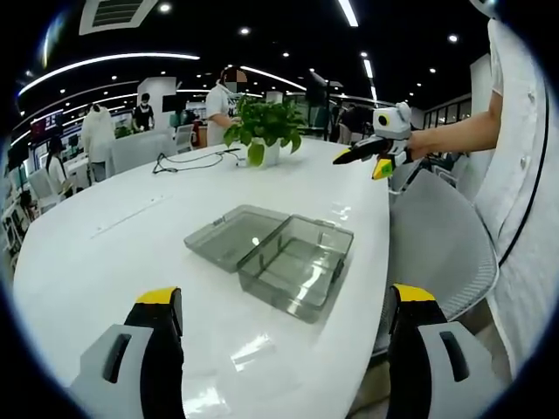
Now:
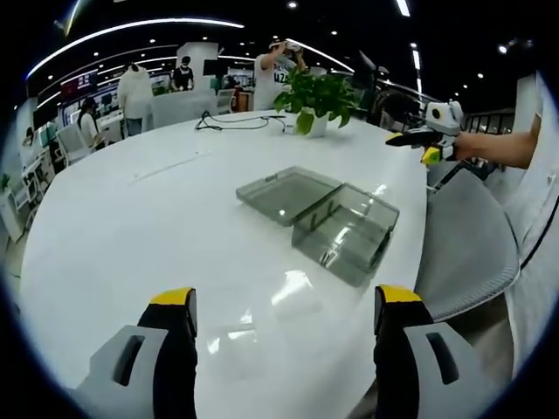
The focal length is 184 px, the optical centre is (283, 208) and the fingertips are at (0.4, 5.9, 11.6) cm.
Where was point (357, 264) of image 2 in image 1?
[313, 299]
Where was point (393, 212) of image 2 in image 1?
[347, 236]
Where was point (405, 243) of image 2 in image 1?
[366, 265]
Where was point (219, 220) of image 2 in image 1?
[173, 271]
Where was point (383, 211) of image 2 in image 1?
[337, 237]
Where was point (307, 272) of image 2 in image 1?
[260, 316]
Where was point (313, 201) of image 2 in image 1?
[259, 241]
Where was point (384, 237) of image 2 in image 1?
[337, 266]
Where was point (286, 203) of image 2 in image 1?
[234, 247]
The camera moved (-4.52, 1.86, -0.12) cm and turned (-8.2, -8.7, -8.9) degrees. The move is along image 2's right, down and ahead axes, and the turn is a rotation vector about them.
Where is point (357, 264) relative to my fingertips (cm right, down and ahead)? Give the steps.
Same point in image 1: (313, 299)
Lens distortion: too large to triangulate
Depth by eye ≈ 17.9 cm
Right of the camera ≈ 7.9 cm
Down from the camera ≈ 6.0 cm
Offset = (right, down, depth) - fingertips = (7.9, 6.0, 17.9) - (0.4, 5.9, 11.6) = (7.5, 0.1, 6.3) cm
Between the fingers? no
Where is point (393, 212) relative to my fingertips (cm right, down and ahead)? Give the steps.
Same point in image 1: (347, 236)
Lens distortion: too large to triangulate
Depth by eye ≈ 27.2 cm
Right of the camera ≈ 18.6 cm
Down from the camera ≈ 0.7 cm
Offset = (right, down, depth) - fingertips = (18.6, 0.7, 27.2) - (0.4, 5.9, 11.6) = (18.2, -5.2, 15.6) cm
Between the fingers? no
